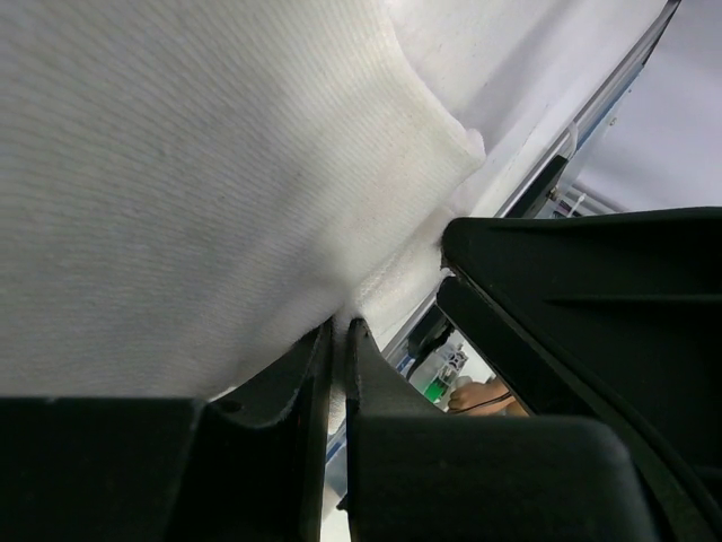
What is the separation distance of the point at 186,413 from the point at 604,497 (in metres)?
0.031

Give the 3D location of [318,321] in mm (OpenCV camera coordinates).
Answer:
(-13, 16, 146)

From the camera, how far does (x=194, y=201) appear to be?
0.071 m

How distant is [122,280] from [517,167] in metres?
0.250

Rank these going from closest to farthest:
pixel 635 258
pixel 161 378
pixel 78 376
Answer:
pixel 78 376
pixel 161 378
pixel 635 258

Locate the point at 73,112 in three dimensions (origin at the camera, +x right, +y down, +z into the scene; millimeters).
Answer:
(-32, -18, 49)

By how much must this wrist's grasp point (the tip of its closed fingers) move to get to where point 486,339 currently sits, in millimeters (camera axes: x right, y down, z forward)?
(55, 7, 21)

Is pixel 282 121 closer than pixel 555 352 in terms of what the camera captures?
Yes

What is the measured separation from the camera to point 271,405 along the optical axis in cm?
7.6

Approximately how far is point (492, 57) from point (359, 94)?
0.235 ft

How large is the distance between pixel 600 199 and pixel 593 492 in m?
0.703

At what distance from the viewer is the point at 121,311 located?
72 mm

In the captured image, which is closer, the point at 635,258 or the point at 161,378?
the point at 161,378

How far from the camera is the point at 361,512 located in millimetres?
30

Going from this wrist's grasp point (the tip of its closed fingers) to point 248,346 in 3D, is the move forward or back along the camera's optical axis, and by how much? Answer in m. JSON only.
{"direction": "back", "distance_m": 0.031}

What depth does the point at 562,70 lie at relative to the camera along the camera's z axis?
21.6 centimetres

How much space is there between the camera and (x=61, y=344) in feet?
0.218

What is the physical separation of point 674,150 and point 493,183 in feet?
1.317

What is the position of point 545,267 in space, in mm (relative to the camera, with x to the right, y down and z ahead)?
(52, -2, 124)

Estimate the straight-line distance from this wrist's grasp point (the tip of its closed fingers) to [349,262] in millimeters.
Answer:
26

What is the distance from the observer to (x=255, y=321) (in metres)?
0.112

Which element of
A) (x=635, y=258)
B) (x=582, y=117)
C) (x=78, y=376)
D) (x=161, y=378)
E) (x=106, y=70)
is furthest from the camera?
(x=582, y=117)

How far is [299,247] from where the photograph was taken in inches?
4.20

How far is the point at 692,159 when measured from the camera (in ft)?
1.626

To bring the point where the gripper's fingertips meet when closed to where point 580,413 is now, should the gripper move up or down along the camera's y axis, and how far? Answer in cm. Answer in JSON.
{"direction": "down", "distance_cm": 3.2}
